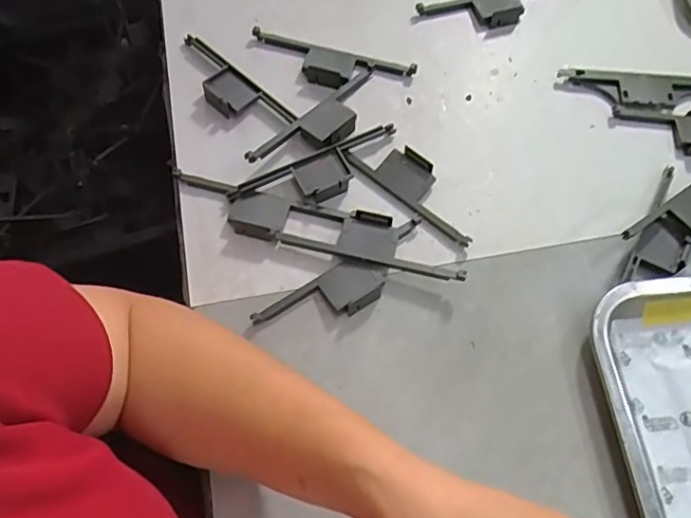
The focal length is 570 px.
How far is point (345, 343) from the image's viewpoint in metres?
0.387

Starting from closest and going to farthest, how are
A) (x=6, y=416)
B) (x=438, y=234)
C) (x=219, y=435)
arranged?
(x=6, y=416) < (x=219, y=435) < (x=438, y=234)

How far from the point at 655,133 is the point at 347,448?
378 mm

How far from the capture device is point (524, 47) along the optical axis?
500 mm

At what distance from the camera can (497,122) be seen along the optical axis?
472 mm

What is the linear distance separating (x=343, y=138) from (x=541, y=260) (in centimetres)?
17.5

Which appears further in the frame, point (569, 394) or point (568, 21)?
point (568, 21)

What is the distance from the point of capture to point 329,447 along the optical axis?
0.835ft

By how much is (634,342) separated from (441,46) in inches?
11.40

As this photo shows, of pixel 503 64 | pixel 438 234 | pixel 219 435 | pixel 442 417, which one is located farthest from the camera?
pixel 503 64

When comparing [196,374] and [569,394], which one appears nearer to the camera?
[196,374]

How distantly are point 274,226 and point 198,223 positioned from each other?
0.190 feet

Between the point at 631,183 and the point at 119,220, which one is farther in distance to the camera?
the point at 119,220

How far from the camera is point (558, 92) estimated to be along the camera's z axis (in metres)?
0.484

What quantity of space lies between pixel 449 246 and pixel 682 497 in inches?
8.45

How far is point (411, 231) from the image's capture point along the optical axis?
0.418m

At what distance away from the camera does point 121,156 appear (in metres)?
0.831

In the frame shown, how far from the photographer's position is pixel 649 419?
14.55 inches

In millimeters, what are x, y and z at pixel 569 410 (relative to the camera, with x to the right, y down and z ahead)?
(146, 99, 373)

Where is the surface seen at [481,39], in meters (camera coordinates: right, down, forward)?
(0.120, -0.194, 0.502)

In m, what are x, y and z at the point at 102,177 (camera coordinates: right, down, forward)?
(-0.360, -0.120, 0.844)

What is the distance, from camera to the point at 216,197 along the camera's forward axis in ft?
1.392
